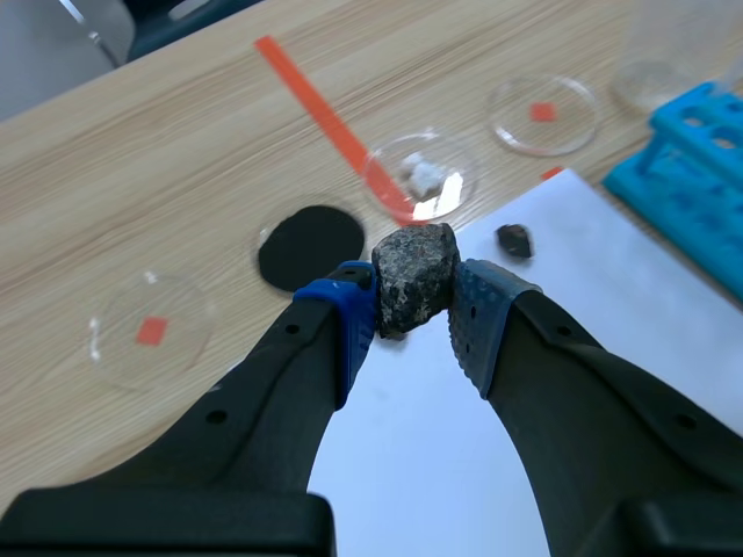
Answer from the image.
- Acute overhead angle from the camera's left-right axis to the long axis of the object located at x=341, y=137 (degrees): 60 deg
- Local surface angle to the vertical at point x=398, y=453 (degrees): 90 deg
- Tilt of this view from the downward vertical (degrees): 30 deg
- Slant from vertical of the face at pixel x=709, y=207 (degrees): 87 deg
